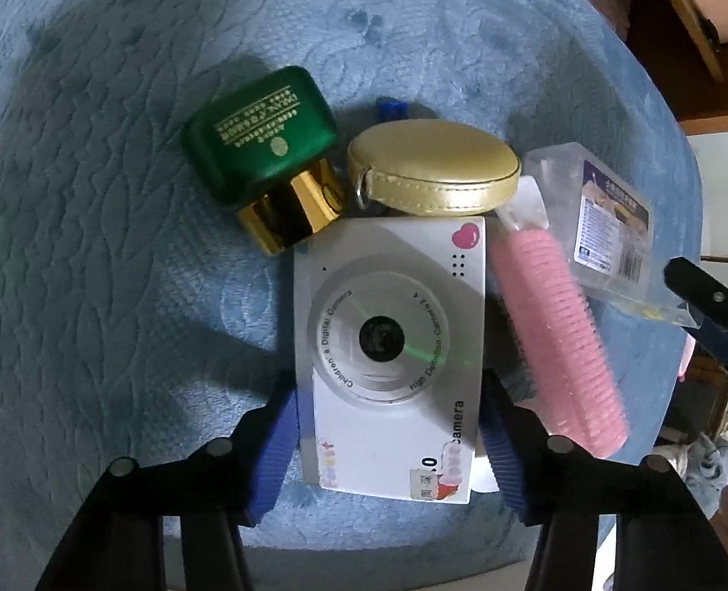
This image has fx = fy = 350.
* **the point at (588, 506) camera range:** 5 centimetres
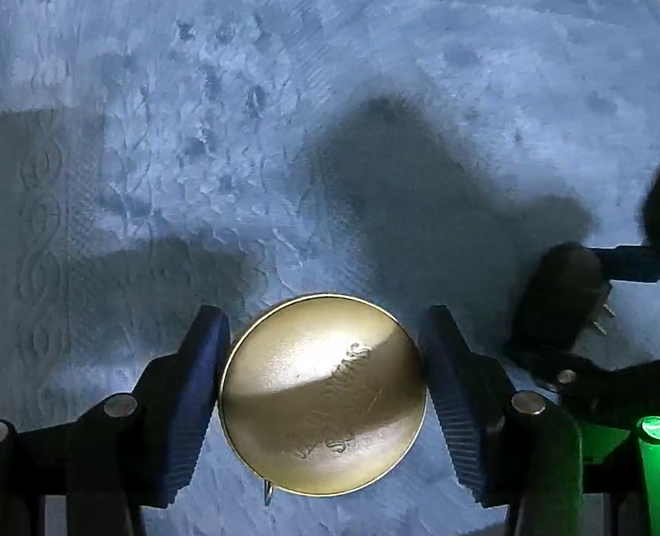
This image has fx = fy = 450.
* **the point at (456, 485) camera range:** 19 centimetres
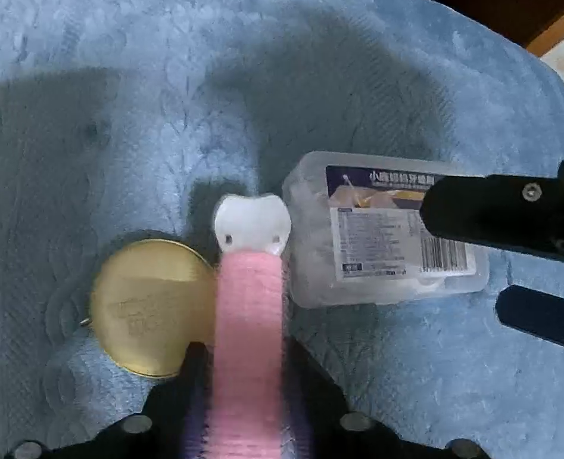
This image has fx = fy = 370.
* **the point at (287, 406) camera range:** 10 centimetres
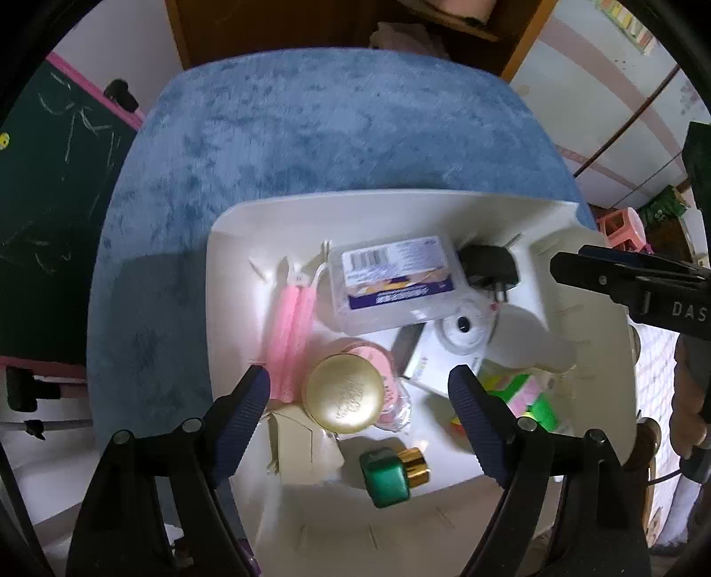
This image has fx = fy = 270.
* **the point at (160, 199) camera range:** 22 centimetres
